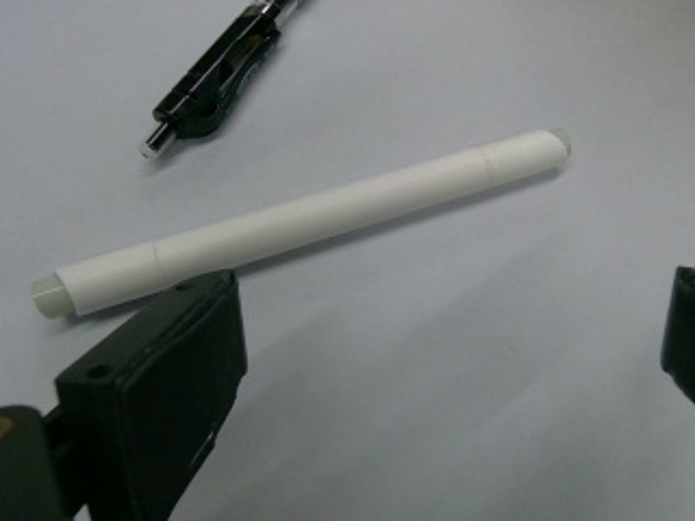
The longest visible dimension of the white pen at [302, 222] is 149 mm.
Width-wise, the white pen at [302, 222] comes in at 12 mm.
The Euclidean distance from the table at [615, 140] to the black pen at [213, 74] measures 130 mm.
